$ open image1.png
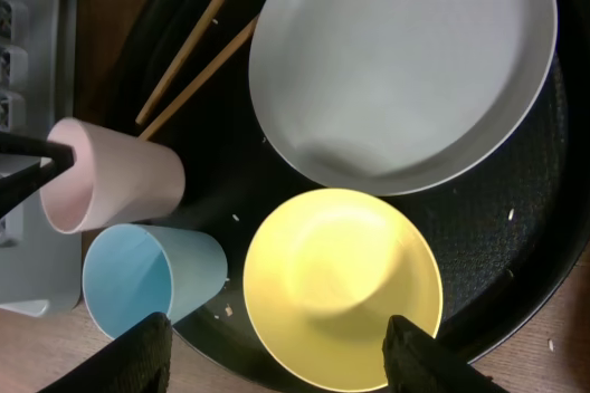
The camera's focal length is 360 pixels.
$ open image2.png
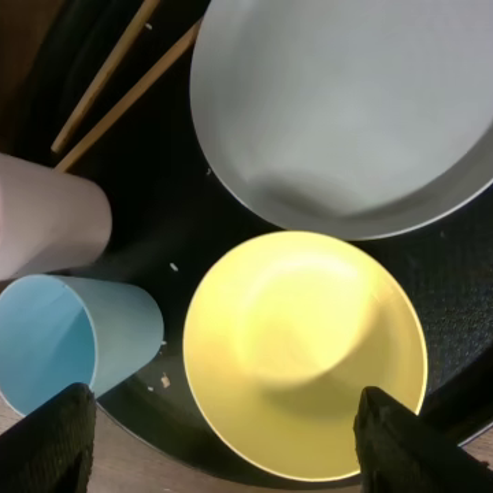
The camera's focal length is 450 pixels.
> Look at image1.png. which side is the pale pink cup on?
left
